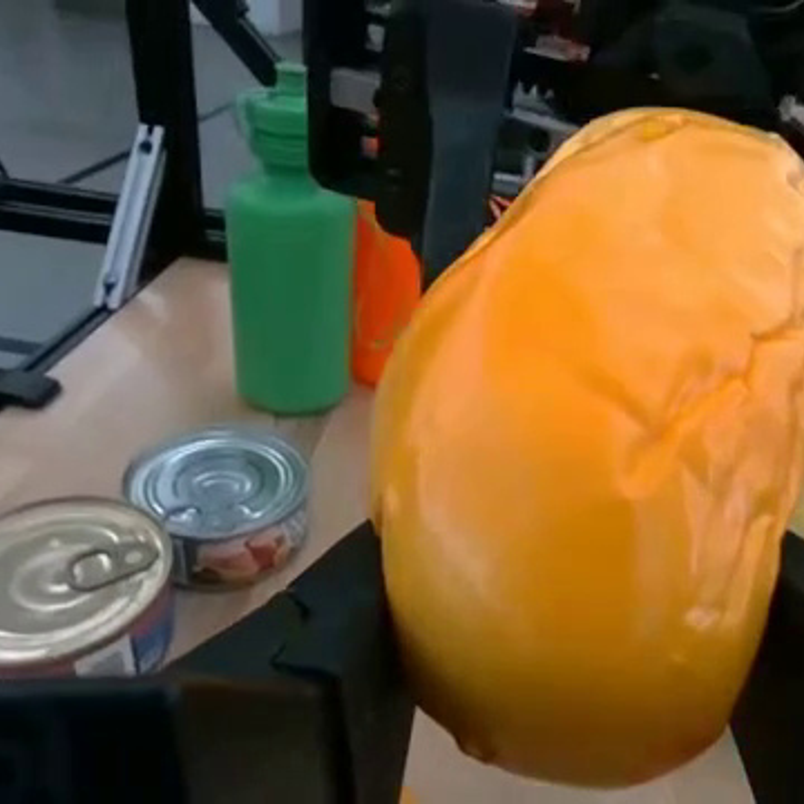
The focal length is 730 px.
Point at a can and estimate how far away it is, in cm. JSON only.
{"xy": [43, 595], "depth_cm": 26.5}
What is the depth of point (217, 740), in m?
0.040
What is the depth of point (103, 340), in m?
0.492
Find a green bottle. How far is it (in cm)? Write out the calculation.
Location: (286, 219)
Edges: (290, 65), (290, 414)
Span in pixels = 414 − 65 = 349 px
Real span ≈ 19.6 cm
Distance from the camera = focal length × real span / span in pixels = 730 × 19.6 / 349 = 41.0 cm
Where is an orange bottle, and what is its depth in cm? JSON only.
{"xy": [385, 264], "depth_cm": 44.0}
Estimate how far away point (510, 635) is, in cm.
6.9
